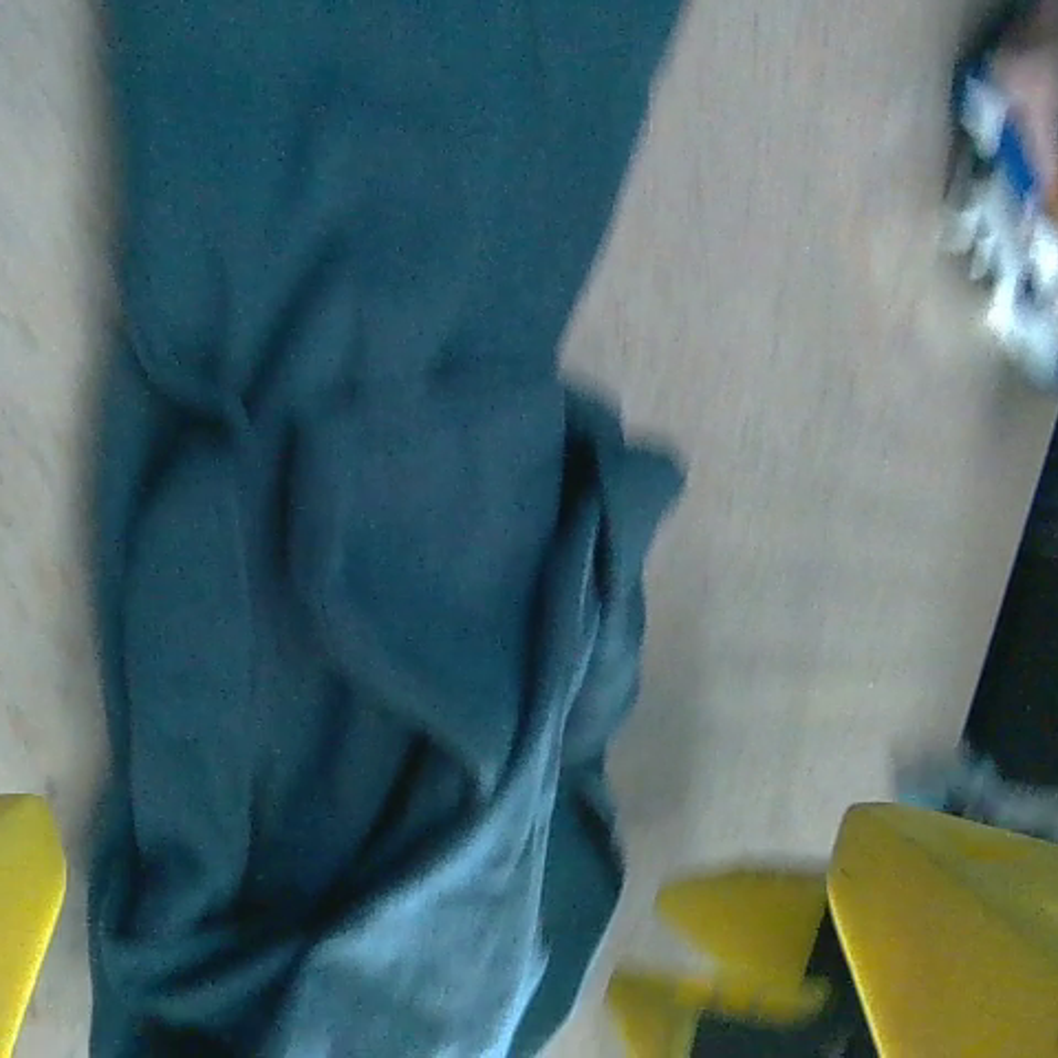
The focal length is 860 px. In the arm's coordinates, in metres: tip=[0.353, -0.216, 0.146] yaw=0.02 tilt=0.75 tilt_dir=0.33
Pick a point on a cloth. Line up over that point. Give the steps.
Cloth: pixel (371, 534)
Where the gripper would land: (54, 564)
Offset right in the picture ≈ 0.064 m
Offset up in the picture ≈ 0.002 m
Picture right, in the arm's axes = (cos(yaw), sin(yaw)) = (cos(0.02), sin(0.02)) = (1.000, 0.020)
Picture up, in the arm's axes = (-sin(yaw), cos(yaw)) = (-0.020, 1.000)
Move = offset right · picture right + offset up · picture up = 0.064 · (1.000, 0.020) + 0.002 · (-0.020, 1.000) = (0.064, 0.003) m
Goal = tip + move = (0.353, -0.216) + (0.064, 0.003) = (0.417, -0.213) m
Length of the move = √(0.064² + 0.003²) = 0.064 m
Lined up before moving (within 0.02 m)? 0.064 ≥ 0.02, so no
